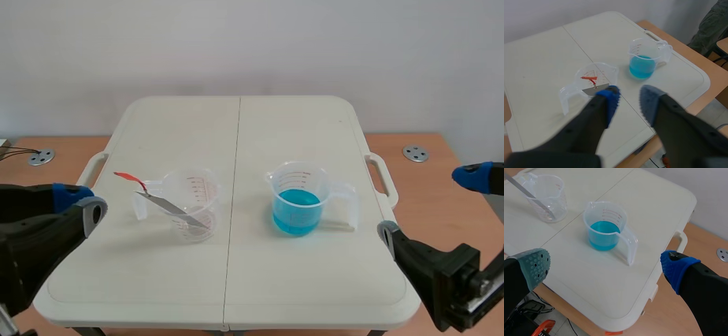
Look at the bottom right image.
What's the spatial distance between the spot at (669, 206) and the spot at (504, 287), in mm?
roughly 493 mm
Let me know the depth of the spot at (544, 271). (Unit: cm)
roughly 10.4 cm
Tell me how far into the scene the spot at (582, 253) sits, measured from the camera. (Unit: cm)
roughly 33.9 cm
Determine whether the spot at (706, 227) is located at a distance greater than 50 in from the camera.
no
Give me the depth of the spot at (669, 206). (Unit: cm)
roughly 46.8 cm
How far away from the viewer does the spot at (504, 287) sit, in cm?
roughly 7.3 cm
